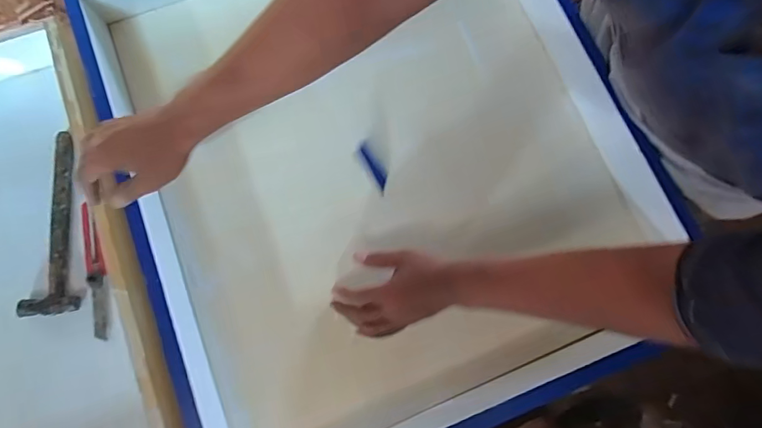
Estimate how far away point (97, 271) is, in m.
0.616
